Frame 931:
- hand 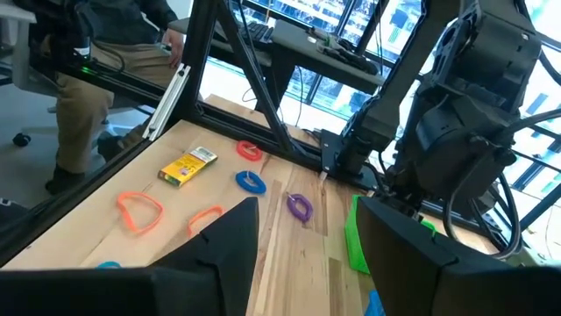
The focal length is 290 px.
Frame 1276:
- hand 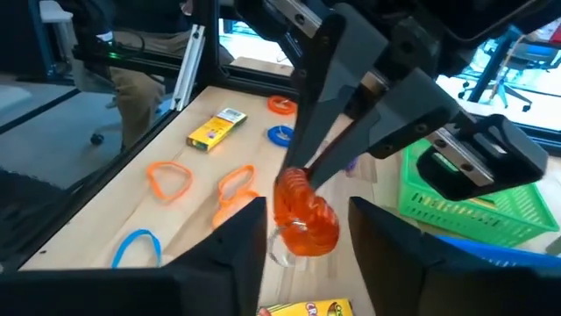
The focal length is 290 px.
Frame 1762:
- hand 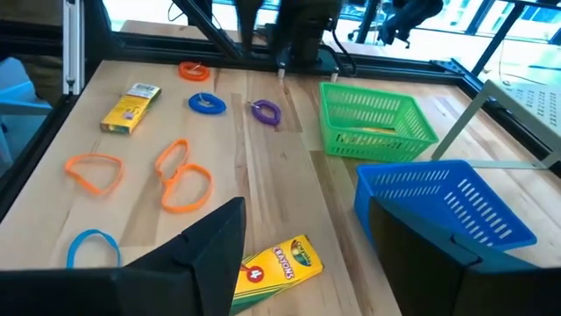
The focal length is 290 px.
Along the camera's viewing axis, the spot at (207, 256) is 64 mm out.
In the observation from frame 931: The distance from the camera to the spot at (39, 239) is 277 mm.
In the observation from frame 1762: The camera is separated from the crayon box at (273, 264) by 256 mm.
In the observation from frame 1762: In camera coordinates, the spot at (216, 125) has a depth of 405 mm.
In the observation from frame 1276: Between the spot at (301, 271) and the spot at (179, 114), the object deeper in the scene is the spot at (179, 114).
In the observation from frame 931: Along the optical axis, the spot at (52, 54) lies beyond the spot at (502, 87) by 287 mm.
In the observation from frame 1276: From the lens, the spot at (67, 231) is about 270 mm away.
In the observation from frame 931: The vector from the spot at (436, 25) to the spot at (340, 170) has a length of 307 mm.
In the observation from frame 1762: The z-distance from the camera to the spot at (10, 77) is 1429 mm.
